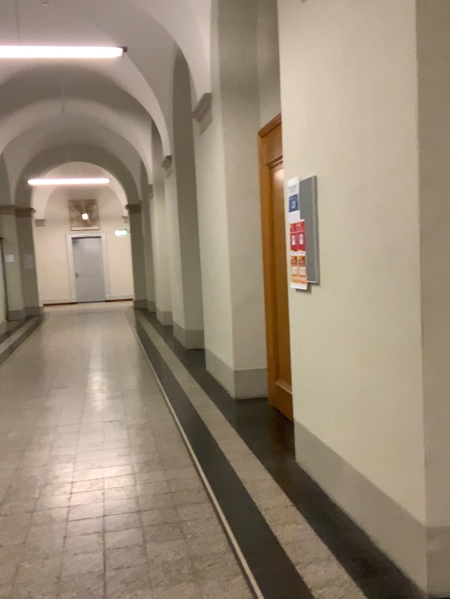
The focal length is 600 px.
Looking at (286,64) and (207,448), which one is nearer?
(286,64)

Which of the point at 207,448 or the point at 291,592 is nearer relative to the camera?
the point at 291,592

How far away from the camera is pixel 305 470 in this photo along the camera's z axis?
12.4ft

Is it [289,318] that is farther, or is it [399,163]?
[289,318]

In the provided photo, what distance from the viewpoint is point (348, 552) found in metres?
2.77

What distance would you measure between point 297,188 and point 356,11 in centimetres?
110

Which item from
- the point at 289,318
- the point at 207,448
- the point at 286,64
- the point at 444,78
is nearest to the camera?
the point at 444,78

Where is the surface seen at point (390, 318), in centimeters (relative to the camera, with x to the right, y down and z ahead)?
(70, 8, 254)

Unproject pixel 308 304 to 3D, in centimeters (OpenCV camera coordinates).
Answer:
(50, 3, 359)

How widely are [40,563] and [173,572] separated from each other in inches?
25.5

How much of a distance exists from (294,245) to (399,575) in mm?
1937

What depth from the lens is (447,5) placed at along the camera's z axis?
2241mm

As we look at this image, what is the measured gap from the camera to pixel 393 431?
2.58 metres

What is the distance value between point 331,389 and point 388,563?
95 cm

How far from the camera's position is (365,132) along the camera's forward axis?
8.76 ft

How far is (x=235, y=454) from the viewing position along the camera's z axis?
13.8 feet

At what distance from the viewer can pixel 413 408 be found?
94.7 inches

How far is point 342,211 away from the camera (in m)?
2.98

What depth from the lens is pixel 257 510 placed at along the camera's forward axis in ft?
10.7

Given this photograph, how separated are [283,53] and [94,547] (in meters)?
3.06

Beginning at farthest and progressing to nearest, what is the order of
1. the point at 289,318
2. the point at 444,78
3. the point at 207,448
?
1. the point at 207,448
2. the point at 289,318
3. the point at 444,78

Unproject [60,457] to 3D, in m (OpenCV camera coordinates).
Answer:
(-1.19, 1.14, 4.27)

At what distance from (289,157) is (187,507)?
2.17 meters
